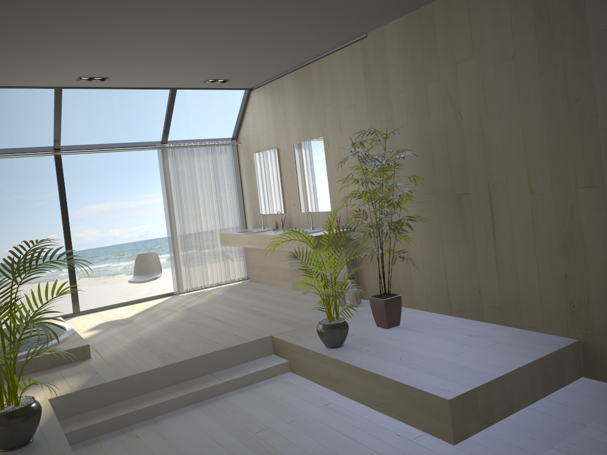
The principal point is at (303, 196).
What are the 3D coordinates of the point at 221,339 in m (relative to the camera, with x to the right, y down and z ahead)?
(-0.74, 1.31, 4.77)

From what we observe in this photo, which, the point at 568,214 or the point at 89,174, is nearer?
the point at 568,214

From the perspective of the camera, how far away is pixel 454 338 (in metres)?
4.06

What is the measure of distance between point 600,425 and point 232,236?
4967 millimetres

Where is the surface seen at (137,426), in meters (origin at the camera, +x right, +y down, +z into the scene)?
(-1.19, 1.64, 3.74)

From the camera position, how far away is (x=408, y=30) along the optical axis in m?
4.78

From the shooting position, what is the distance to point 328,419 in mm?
3502

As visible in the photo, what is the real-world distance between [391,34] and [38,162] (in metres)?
13.9

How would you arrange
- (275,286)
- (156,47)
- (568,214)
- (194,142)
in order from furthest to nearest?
(194,142) > (275,286) > (156,47) > (568,214)

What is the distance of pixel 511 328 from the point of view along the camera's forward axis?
415cm

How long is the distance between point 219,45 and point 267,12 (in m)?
0.94

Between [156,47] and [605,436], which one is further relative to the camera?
[156,47]

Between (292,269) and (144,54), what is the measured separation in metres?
3.13

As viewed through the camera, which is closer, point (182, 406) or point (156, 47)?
point (182, 406)

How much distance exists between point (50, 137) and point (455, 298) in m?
14.7

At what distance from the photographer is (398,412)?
337 centimetres

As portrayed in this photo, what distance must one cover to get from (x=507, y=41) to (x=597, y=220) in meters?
1.46

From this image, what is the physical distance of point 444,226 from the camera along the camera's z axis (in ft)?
15.3

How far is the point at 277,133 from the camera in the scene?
6.90m

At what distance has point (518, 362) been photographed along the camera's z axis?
3434mm

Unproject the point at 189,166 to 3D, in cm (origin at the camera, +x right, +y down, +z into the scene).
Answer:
(-161, -42, 741)

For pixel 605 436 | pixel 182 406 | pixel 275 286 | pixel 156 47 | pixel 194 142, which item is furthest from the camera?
pixel 194 142

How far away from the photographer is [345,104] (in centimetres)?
565
